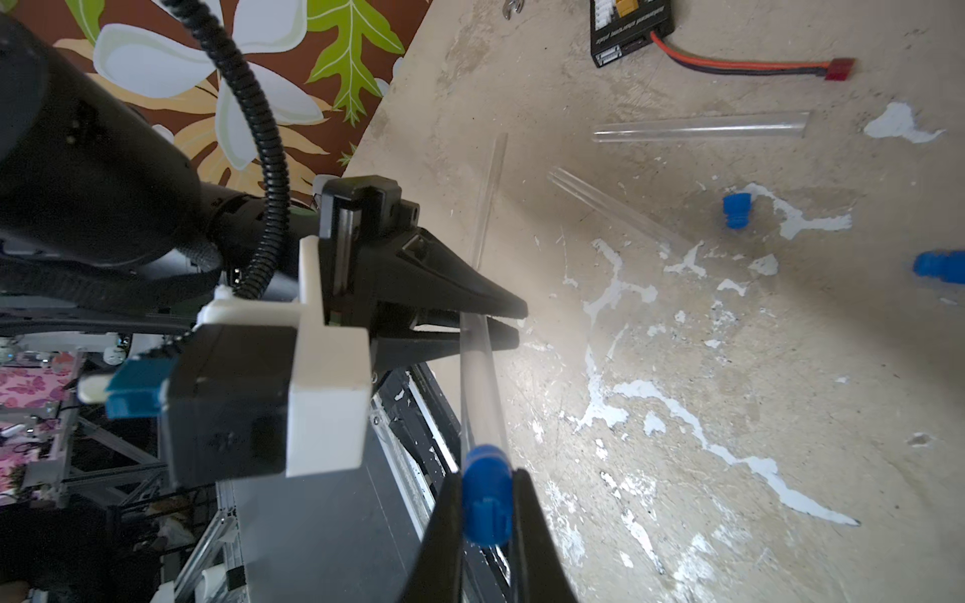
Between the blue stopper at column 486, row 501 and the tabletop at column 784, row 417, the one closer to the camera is the blue stopper.
